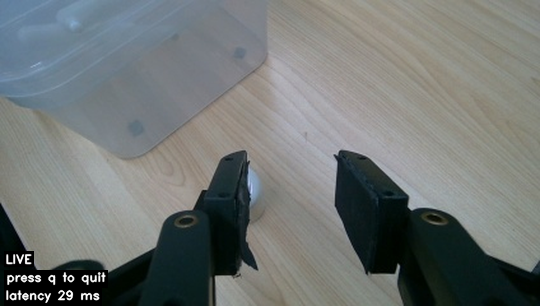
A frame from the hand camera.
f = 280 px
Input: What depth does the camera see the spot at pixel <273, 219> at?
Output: 20.9 cm.
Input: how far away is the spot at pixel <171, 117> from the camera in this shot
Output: 22.2 cm.
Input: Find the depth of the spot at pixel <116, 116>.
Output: 18.2 cm.
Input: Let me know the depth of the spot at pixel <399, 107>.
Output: 24.2 cm.
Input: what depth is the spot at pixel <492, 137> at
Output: 22.9 cm.
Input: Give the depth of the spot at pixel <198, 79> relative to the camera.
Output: 21.3 cm.
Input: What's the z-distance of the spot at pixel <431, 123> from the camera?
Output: 23.5 cm.
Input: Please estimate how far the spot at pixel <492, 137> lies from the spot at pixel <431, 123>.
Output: 4.9 cm.
